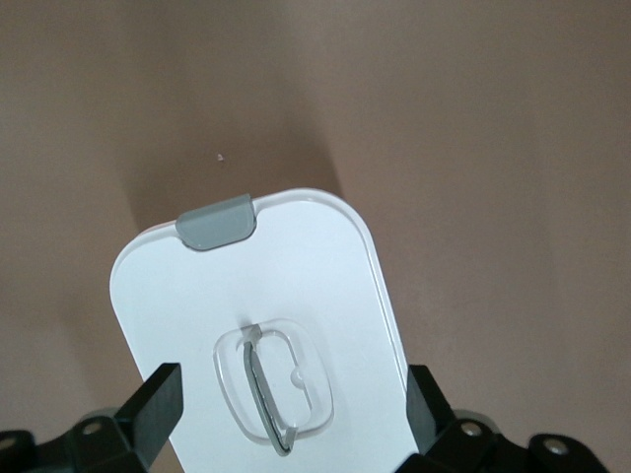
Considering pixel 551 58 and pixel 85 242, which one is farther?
pixel 85 242

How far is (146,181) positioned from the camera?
0.466 metres

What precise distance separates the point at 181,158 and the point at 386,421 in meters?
0.366

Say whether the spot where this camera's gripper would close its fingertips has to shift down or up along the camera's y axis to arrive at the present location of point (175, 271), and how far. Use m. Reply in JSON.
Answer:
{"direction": "up", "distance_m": 0.036}

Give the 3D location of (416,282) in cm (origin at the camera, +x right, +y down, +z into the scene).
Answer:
(12.3, 5.2, 48.0)

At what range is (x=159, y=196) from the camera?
0.469m

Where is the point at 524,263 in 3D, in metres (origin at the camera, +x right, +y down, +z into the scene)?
(0.254, 0.028, 0.469)

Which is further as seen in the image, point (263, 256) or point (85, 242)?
point (85, 242)

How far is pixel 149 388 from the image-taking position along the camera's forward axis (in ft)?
0.421

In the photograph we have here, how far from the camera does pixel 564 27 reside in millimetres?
409

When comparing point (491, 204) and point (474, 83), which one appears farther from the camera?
point (491, 204)

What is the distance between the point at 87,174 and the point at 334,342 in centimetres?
36.8

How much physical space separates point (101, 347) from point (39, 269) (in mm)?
130

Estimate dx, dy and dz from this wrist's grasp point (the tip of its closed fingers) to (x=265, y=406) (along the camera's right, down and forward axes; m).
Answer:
(-0.036, 0.084, 0.172)

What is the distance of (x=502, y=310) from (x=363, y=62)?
34.7cm

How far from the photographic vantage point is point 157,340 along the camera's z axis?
342 millimetres

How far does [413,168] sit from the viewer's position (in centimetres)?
45.0

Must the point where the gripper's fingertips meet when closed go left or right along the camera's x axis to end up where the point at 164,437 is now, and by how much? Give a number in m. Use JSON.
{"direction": "left", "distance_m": 0.045}

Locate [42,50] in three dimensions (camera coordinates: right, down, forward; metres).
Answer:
(-0.317, -0.219, 0.436)

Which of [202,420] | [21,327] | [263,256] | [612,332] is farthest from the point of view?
[21,327]

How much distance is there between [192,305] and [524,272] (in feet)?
1.281

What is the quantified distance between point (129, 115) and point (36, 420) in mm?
459

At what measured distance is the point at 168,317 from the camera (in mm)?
336

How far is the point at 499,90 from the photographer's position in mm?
426

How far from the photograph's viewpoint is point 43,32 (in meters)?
0.432

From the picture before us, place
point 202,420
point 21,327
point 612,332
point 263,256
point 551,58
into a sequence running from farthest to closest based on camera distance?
point 21,327
point 612,332
point 551,58
point 202,420
point 263,256

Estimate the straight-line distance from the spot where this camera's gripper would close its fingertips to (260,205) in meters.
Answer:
0.178
